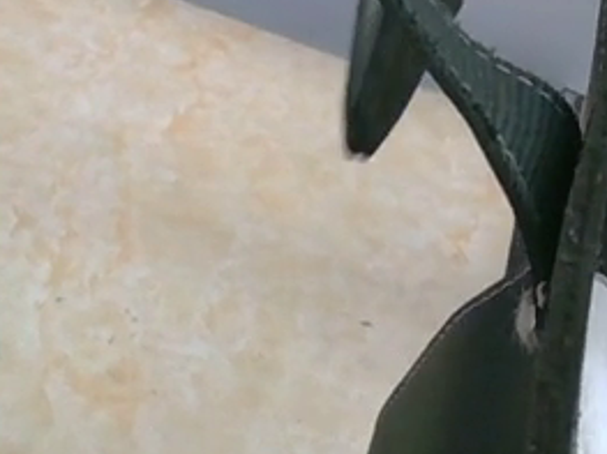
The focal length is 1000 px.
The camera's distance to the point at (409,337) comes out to 65.9 centimetres.
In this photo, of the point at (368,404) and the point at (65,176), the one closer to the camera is the point at (368,404).
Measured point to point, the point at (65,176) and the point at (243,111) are 14.9 centimetres apart.
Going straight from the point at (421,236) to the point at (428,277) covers 4.3 centimetres.
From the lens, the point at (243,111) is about 79.8 centimetres away.
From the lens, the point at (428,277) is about 70.4 centimetres away.
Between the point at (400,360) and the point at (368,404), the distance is 4.4 centimetres.
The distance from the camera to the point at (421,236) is 73.6 centimetres.
